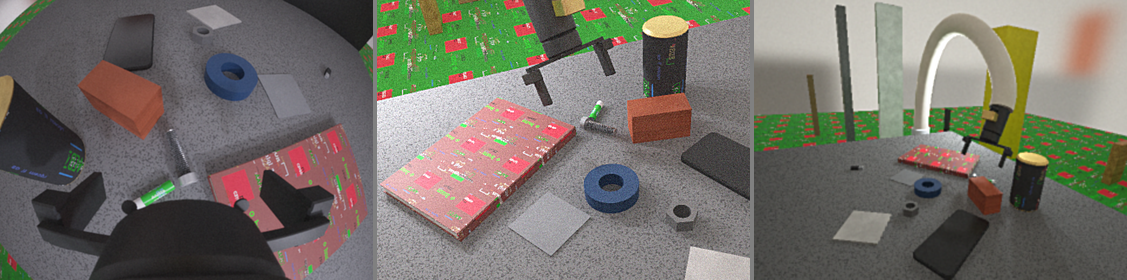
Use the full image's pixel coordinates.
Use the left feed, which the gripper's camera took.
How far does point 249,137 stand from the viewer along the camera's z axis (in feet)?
0.626

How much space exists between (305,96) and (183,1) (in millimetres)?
325

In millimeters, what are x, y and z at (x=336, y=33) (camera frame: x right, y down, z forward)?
(553, -394, 364)

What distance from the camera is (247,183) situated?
0.157m

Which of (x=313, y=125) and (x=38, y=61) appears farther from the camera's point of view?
(x=38, y=61)

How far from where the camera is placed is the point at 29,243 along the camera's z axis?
0.404ft

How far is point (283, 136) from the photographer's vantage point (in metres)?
0.194

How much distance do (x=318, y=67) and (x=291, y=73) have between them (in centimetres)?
10.4

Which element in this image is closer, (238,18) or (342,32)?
(238,18)

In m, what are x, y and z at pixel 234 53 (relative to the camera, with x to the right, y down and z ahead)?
(0.077, -0.137, 0.240)

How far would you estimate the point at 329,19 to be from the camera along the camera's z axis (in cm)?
34.5

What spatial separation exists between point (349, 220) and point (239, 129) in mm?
217

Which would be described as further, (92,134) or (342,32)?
(342,32)

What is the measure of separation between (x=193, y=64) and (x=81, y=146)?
0.180m

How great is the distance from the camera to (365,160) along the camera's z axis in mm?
192

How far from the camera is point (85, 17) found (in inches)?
10.86

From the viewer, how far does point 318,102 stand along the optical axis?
0.729 ft
